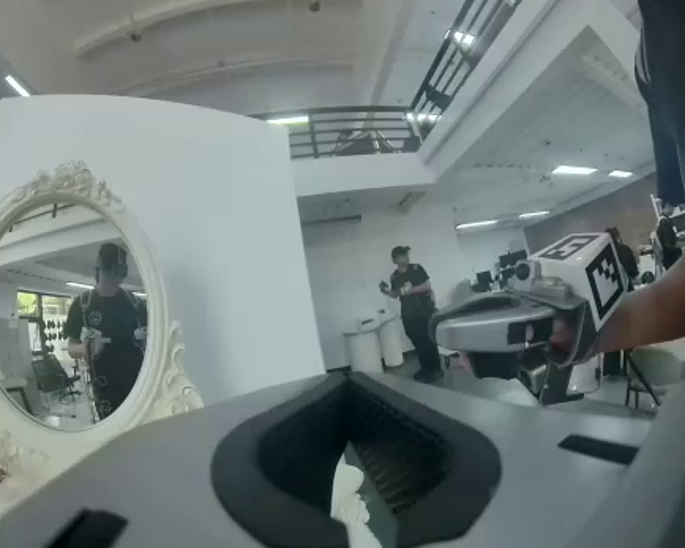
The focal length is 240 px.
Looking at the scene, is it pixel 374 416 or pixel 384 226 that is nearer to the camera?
pixel 374 416

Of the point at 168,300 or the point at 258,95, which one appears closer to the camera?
the point at 168,300

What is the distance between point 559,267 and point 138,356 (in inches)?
34.20

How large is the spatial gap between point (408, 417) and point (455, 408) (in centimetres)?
1.7

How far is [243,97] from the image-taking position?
11.222 ft

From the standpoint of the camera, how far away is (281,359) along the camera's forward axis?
920 millimetres

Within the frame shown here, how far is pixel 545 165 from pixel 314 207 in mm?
3622

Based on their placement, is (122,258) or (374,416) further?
(122,258)

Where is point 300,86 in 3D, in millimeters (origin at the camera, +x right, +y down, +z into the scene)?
(-735, -3321, 3477)

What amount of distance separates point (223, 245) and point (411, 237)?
310.6 cm

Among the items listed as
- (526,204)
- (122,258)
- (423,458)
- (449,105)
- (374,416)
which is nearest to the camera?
(423,458)

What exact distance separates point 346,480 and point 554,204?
6090mm

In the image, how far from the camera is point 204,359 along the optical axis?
0.858 m

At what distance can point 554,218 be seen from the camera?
3.715 m

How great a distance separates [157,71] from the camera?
2716mm

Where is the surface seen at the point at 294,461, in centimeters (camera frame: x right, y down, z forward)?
(-1.7, 6.7, 7.2)

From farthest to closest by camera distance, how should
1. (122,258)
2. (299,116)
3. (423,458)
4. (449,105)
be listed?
(299,116)
(449,105)
(122,258)
(423,458)

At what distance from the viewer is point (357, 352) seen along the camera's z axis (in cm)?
322.3

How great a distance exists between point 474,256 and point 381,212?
6.384 ft

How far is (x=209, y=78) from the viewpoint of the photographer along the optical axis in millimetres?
3124

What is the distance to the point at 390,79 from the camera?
9.678 feet

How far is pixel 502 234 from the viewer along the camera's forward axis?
4148 mm

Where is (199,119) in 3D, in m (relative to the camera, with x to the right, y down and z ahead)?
(-0.747, -0.801, 0.986)
